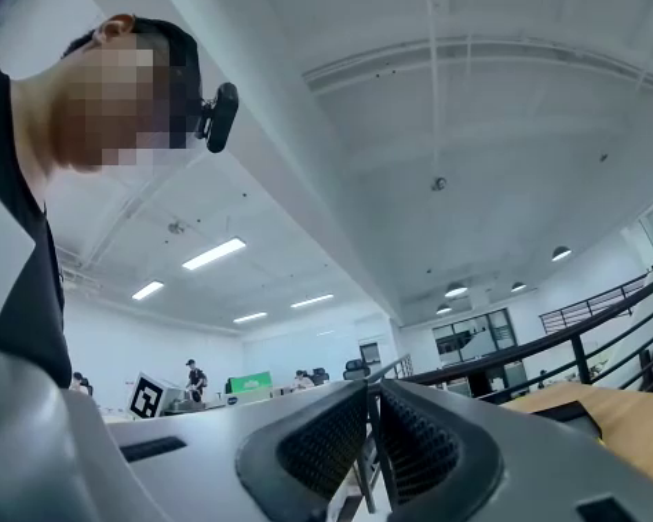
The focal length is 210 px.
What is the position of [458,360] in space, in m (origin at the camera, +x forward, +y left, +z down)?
(5.132, -3.952, 3.075)

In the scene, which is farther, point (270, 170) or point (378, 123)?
point (378, 123)

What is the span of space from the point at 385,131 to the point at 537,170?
312.7cm

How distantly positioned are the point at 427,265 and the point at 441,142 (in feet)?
12.121

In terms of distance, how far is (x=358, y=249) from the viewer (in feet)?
7.634

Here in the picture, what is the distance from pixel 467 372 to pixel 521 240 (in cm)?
592.5

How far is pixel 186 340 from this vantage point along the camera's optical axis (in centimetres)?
574.3

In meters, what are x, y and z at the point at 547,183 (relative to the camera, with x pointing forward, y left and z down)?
(2.694, -4.408, -1.758)

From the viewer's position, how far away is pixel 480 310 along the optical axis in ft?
17.702

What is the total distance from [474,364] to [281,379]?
6142mm

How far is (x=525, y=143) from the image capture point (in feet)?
7.025

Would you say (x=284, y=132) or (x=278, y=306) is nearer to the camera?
(x=284, y=132)

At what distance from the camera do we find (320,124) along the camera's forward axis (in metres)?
2.136

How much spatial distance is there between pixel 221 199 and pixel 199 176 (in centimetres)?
49.3

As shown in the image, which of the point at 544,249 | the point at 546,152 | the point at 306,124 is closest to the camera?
the point at 306,124

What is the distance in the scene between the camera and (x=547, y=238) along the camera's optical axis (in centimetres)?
412.6

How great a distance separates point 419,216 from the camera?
3.805 m

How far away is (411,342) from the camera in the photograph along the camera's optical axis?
230.61 inches

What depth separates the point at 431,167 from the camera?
2785mm

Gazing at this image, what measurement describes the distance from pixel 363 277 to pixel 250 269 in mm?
3395

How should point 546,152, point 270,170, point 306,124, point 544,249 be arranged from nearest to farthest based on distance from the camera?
point 270,170, point 306,124, point 546,152, point 544,249

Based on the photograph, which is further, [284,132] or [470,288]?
[470,288]

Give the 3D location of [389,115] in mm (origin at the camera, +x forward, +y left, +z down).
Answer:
(2142, -662, -1753)
